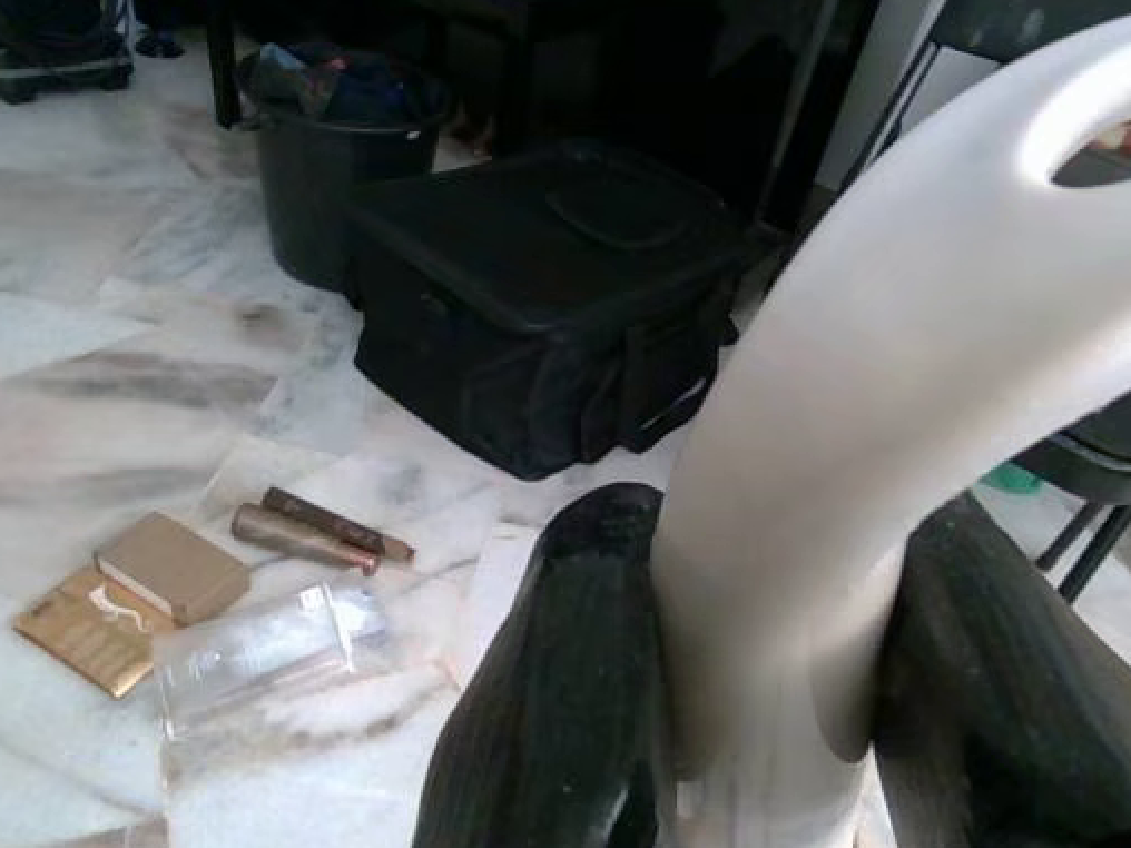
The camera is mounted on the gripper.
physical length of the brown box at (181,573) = 13 cm.
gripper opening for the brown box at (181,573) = 8 cm.
